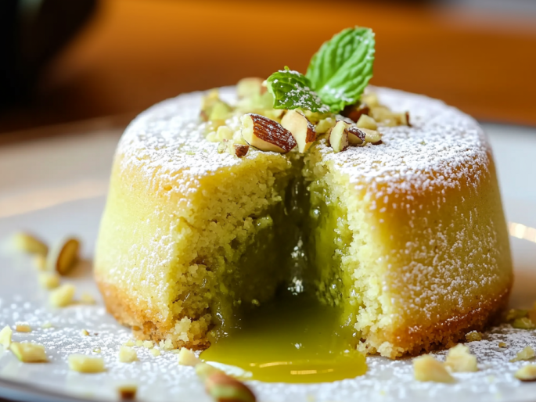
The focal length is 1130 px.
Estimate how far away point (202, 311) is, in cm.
20.5
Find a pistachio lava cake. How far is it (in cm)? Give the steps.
Location: (304, 216)
Edge pixels: (104, 213), (505, 222)
Apparent span = √((505 − 104)² + (222 − 213)²) = 401 px
True span ≈ 7.3 cm
Distance = focal length × true span / apparent span = 1130 × 7.3 / 401 = 20.6 cm
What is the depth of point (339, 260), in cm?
20.6
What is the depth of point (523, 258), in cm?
23.7
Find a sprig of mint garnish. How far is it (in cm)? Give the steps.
Location: (328, 75)
Edge pixels: (275, 108), (374, 46)
Apparent span = √((374 − 275)² + (108 − 46)²) = 117 px
True span ≈ 2.3 cm
Distance = focal length × true span / apparent span = 1130 × 2.3 / 117 = 22.2 cm
